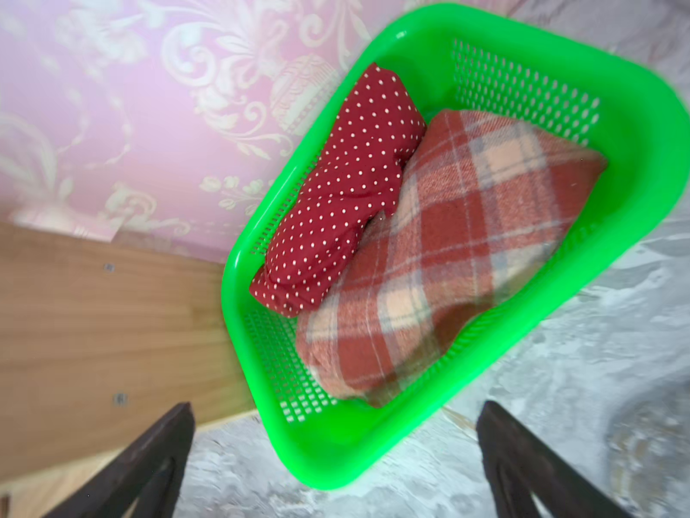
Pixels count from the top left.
Which of the two, the cloth @ x=499, y=182 or the basket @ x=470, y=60, is closer to the fingers of the gripper?
the cloth
